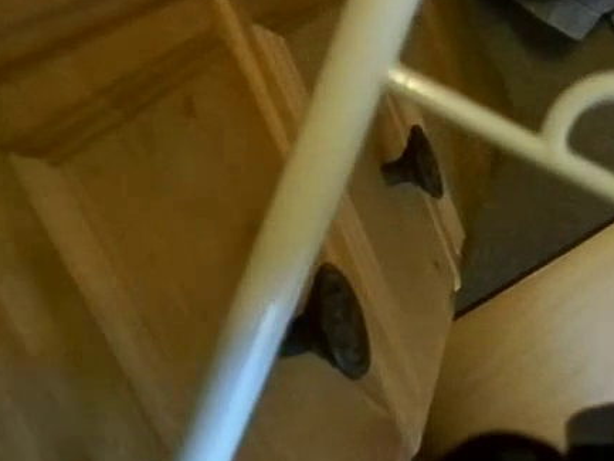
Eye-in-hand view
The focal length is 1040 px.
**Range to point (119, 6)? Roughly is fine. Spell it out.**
Twenty-seven centimetres.

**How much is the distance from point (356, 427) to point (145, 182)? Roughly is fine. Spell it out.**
Eleven centimetres.

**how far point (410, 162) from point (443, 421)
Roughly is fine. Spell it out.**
Eighteen centimetres.

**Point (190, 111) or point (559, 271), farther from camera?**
Point (559, 271).

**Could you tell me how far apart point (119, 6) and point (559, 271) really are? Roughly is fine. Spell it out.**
Thirty centimetres.

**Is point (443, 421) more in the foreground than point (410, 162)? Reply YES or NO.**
NO.

